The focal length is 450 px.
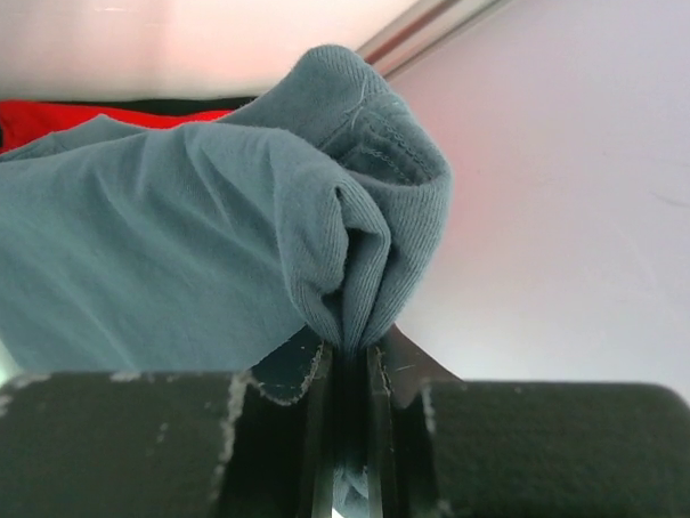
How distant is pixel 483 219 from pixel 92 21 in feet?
0.98

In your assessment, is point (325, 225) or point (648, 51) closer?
point (325, 225)

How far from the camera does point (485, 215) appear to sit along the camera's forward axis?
0.38 meters

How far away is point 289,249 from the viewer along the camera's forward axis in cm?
10.0

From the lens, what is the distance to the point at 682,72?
26.4cm

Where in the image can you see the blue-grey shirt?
(152,258)

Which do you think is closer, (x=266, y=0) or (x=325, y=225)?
(x=325, y=225)

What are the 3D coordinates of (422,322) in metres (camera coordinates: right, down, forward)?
(0.077, 0.064, 0.452)

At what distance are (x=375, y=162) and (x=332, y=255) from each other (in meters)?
0.03

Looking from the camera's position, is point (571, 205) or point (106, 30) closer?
point (106, 30)

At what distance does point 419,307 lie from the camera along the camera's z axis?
45.1 centimetres

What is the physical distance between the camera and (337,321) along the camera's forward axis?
9.9 cm

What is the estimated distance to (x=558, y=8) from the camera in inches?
11.72

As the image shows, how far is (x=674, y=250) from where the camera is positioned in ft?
0.95

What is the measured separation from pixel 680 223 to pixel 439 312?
0.21 meters

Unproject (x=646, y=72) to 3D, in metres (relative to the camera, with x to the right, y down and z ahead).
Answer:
(0.186, -0.115, 0.276)

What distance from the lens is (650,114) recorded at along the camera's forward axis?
28.0cm

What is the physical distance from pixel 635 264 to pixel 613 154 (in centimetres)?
7.7
